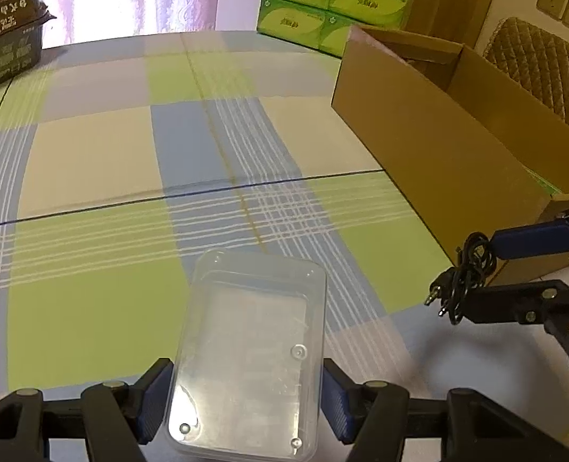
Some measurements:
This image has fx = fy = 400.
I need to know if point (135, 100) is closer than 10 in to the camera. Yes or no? no
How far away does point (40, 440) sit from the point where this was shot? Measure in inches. 2.5 in
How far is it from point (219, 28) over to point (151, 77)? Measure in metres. 1.084 m
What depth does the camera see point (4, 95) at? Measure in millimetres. 450 mm
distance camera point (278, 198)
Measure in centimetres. 38.8 cm
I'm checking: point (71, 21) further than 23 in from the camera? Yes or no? yes
